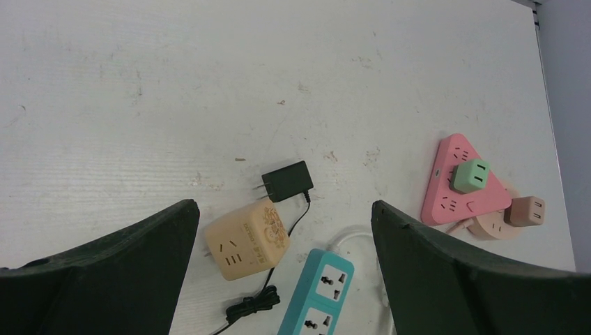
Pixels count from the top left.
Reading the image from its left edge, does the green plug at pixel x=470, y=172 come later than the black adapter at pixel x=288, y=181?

yes

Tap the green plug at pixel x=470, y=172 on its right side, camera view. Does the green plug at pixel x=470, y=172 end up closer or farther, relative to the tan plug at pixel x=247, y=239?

closer

